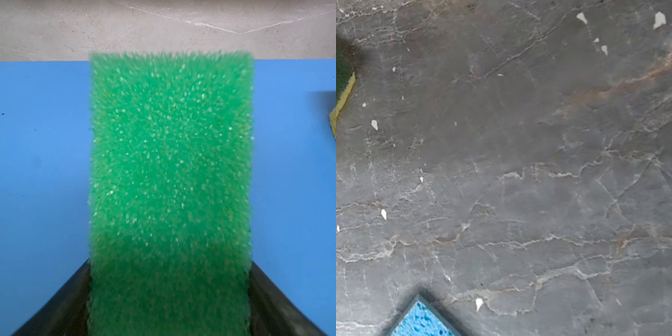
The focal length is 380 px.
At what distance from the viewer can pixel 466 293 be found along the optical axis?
0.253 m

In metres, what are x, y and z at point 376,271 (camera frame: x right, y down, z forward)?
(-0.082, 0.064, 0.239)

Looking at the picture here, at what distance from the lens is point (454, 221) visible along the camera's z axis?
25.3 cm

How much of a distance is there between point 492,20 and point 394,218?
142mm

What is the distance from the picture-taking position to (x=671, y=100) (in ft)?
0.942

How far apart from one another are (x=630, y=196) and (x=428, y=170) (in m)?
0.126

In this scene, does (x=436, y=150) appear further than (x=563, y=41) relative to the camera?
No

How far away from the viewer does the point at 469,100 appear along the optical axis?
0.850ft

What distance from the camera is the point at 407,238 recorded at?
9.67 inches

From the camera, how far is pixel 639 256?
0.279 meters

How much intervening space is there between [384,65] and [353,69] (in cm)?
2.5

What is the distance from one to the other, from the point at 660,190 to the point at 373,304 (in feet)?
0.632

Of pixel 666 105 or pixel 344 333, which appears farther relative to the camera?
pixel 666 105

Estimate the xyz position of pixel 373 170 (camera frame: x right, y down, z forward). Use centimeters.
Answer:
(-8.6, 0.3, 24.2)

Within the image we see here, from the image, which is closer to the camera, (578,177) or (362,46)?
(362,46)

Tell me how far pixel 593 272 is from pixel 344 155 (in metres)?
0.172

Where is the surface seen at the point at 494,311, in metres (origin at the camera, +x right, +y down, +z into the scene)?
(-0.009, 0.084, 0.257)

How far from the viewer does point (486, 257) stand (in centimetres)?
25.7

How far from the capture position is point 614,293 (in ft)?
0.900

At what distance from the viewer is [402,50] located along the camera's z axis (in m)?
0.251
